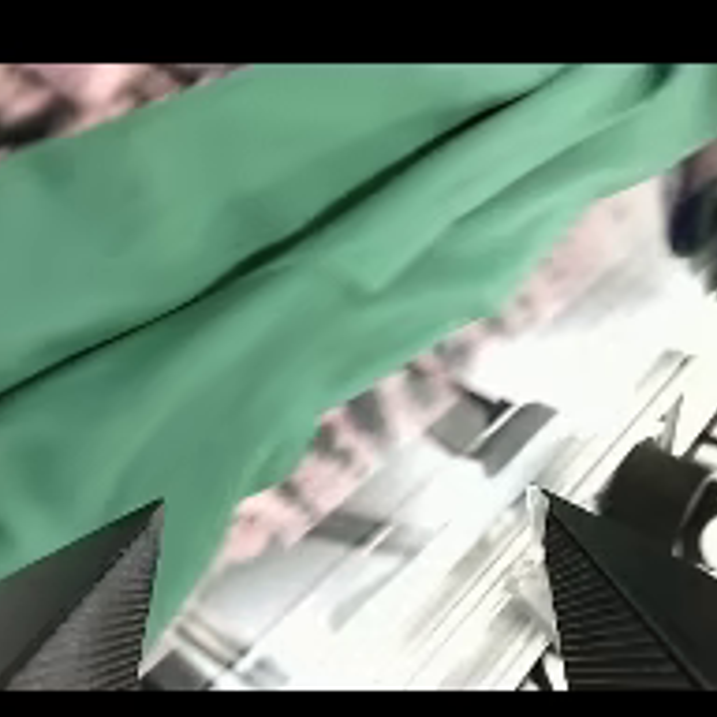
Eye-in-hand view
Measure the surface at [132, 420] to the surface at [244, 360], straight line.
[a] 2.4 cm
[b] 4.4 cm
[b]
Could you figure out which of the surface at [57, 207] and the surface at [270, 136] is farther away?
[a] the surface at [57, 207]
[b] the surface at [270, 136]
[b]
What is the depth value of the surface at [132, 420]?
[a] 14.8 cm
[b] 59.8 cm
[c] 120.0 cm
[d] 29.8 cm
[d]
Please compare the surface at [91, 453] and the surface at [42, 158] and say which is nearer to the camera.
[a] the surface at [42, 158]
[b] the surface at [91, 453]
[a]
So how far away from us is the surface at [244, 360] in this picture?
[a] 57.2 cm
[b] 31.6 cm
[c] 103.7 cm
[b]
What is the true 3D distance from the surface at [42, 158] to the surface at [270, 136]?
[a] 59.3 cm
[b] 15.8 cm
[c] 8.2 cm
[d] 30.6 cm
[c]
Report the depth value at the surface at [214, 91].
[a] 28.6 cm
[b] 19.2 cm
[a]
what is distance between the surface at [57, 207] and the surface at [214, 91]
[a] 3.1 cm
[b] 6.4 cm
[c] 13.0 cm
[b]
